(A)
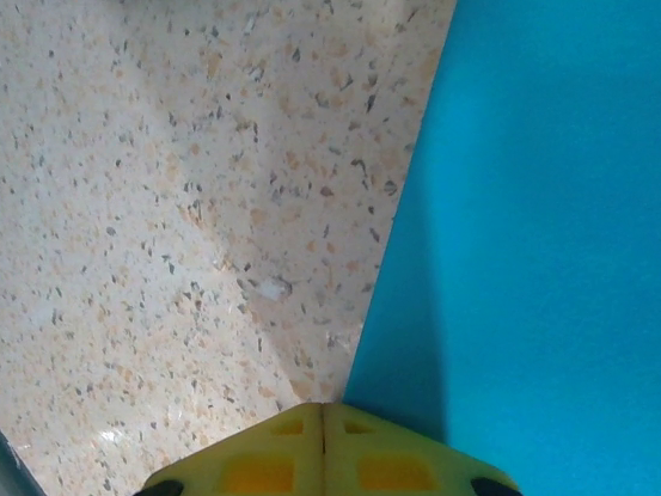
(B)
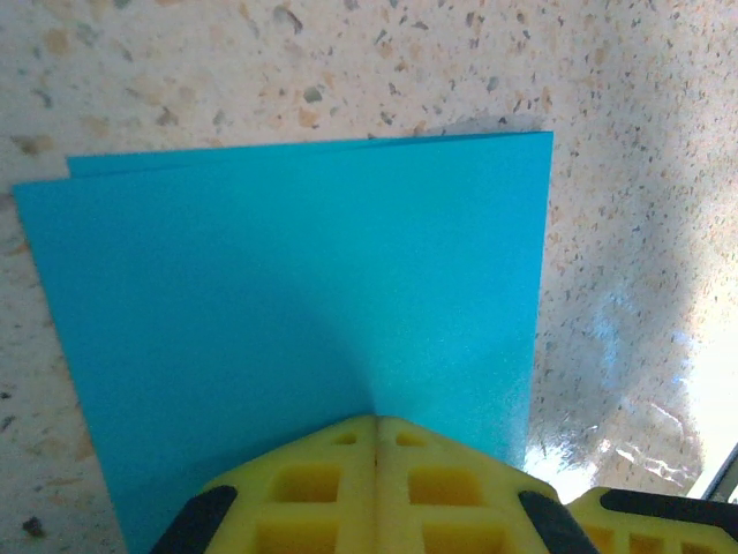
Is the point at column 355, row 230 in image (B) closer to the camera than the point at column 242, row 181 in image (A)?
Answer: Yes.
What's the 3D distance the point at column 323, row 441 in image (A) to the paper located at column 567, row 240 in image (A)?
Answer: 0.048 m.
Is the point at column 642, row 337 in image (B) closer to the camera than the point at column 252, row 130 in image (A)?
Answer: No.
